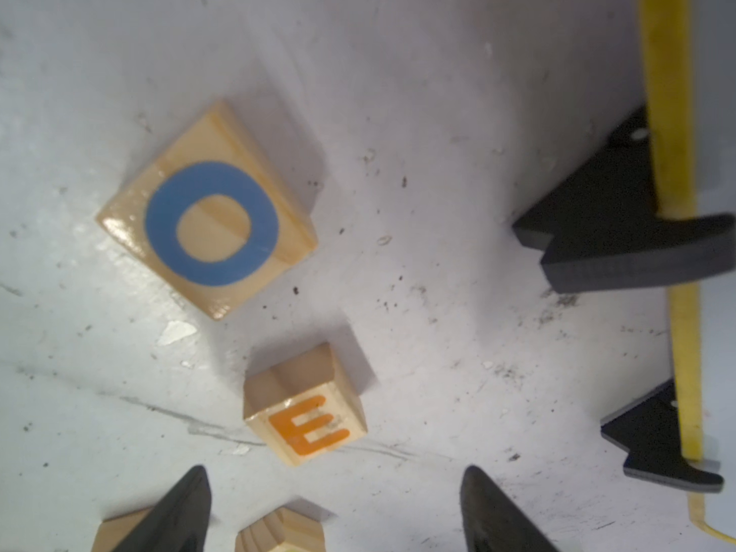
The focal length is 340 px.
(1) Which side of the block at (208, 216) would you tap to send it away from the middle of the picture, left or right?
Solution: right
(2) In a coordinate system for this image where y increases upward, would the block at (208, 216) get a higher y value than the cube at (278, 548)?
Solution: yes
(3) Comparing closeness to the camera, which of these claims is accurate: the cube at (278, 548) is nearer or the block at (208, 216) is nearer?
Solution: the block is nearer
